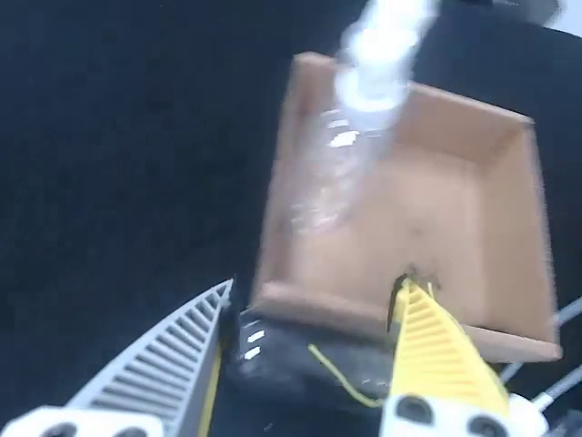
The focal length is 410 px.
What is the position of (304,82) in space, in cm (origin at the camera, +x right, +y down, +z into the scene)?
(1.4, -8.0, 25.3)

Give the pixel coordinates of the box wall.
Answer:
(314, 291)

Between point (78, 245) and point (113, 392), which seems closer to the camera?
point (113, 392)

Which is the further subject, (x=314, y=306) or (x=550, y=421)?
(x=550, y=421)

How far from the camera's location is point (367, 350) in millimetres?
244

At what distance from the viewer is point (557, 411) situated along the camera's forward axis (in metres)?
0.257

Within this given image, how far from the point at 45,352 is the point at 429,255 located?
0.774 feet

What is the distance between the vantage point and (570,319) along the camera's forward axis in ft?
0.932

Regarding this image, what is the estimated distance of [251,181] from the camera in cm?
27.0

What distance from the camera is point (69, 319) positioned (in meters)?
0.220

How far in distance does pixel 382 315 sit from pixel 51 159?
210 mm

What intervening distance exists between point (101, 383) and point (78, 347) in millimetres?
154

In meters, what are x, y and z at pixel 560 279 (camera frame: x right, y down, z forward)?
(0.199, 0.047, 0.294)

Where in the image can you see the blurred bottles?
(355,137)

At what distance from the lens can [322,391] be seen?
23.3 centimetres

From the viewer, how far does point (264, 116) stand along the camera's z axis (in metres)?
0.291

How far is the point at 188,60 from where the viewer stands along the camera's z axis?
0.296m

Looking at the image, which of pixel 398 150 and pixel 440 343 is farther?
pixel 398 150

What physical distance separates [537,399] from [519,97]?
0.238 metres
